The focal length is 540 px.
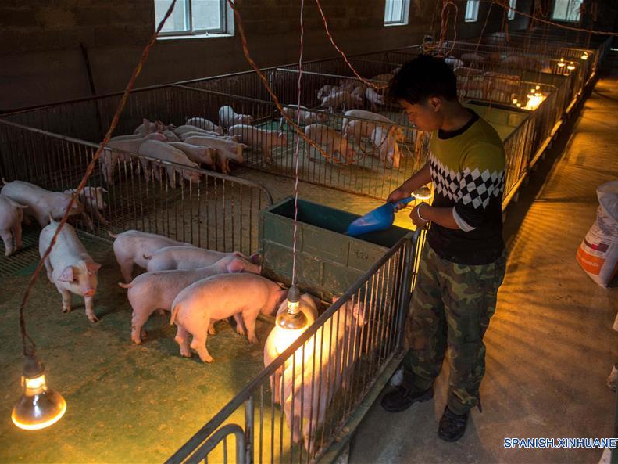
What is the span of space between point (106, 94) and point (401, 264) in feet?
19.9

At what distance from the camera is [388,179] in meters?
8.00

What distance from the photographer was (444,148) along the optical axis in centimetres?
276

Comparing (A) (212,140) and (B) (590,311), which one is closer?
(B) (590,311)

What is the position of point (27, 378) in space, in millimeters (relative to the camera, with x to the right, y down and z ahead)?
(-1084, 563, 2105)

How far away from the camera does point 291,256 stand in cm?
421

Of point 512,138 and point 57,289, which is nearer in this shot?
point 57,289

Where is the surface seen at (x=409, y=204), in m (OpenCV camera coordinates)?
(1.21, -0.33, 6.53)

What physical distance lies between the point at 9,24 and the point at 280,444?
6.67 m

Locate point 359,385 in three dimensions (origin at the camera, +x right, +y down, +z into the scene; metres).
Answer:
(0.35, 1.04, 3.71)

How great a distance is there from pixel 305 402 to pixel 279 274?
1493 millimetres

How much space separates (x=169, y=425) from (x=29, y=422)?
127 centimetres

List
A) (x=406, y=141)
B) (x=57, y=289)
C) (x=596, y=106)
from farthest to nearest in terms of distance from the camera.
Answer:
(x=596, y=106)
(x=406, y=141)
(x=57, y=289)

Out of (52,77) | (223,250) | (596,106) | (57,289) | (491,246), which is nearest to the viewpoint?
(491,246)

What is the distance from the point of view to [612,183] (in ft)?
18.2

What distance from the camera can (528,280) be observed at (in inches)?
211

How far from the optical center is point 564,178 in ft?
28.6

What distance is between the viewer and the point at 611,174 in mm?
8991

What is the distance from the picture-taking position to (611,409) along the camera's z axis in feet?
12.0

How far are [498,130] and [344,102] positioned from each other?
3.92m

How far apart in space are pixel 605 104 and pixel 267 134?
11920 mm

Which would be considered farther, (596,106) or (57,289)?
(596,106)

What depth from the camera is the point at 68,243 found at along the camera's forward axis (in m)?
4.40
